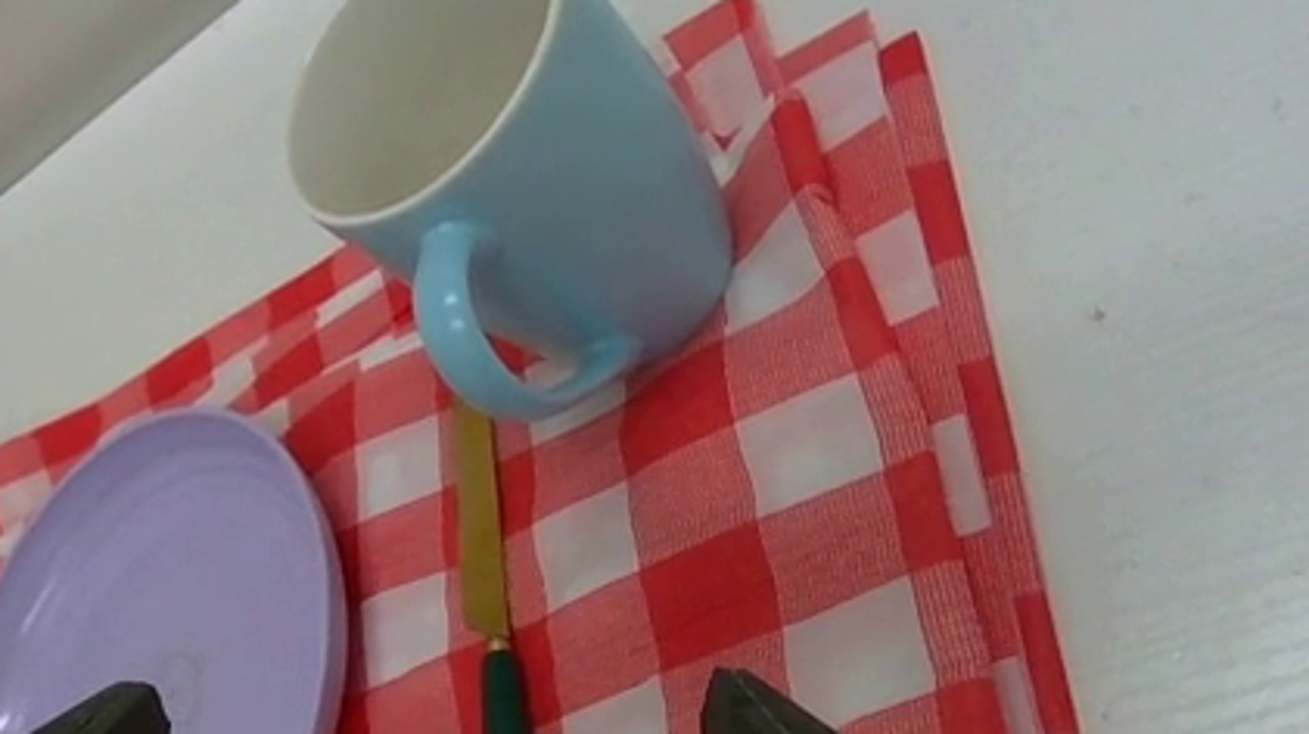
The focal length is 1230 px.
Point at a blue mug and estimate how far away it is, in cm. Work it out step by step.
Location: (439, 69)
Opposite edges: (386, 267), (649, 57)
Apparent size = √((649 − 386)² + (267 − 57)²) = 337 px
Real size ≈ 7.6 cm
Distance = focal length × real size ÷ apparent size = 1230 × 7.6 ÷ 337 = 27.7 cm
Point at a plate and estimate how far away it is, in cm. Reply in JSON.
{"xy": [175, 567], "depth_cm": 42.9}
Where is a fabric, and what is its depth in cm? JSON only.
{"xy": [791, 505], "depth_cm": 28.5}
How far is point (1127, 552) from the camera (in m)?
0.246
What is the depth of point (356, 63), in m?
0.299
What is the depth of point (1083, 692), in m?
0.243
